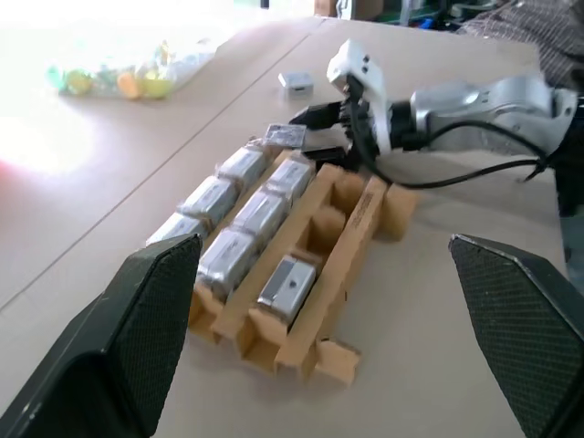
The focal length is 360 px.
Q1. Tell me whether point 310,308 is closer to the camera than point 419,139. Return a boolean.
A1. true

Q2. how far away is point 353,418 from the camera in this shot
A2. 7.7 inches

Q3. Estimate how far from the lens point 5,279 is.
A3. 10.3 inches

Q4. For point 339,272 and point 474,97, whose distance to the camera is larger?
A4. point 474,97

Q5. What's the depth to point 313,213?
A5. 11.1 inches

